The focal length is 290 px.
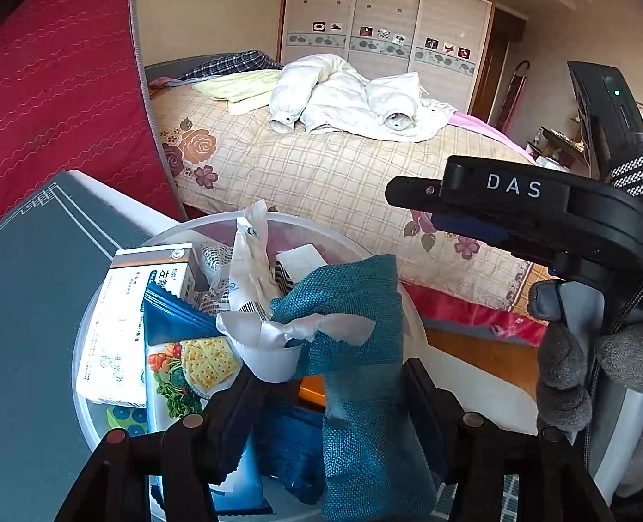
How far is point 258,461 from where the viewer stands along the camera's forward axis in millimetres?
101

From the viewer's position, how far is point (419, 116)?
868 mm

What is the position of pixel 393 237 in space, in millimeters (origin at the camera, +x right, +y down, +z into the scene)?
(216, -74, 841)

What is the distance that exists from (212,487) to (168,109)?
1111mm

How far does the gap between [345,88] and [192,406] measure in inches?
41.88

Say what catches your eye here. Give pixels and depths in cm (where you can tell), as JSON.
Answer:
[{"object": "teal-topped table", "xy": [19, 317]}, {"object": "clear plastic tub", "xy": [84, 330]}, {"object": "teal woven pouch", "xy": [361, 381], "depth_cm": 10.1}, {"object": "white medicine box", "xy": [125, 326], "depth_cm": 12.9}, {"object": "white sachet", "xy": [250, 260], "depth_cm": 17.0}, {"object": "cracker packet", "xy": [194, 367], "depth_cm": 10.2}]

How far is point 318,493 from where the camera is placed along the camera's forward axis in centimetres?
10.4

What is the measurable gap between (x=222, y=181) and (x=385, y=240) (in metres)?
0.544

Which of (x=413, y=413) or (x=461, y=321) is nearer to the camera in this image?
(x=413, y=413)

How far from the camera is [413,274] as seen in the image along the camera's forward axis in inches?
33.60

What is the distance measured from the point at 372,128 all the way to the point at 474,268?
551 millimetres

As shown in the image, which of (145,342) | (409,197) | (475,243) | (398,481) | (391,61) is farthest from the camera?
(391,61)

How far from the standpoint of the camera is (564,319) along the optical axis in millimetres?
93

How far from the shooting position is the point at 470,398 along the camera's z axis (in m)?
0.171

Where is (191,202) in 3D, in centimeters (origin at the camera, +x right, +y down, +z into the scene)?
(-42.5, -19.9, 85.9)

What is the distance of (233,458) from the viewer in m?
0.065

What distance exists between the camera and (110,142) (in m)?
0.524
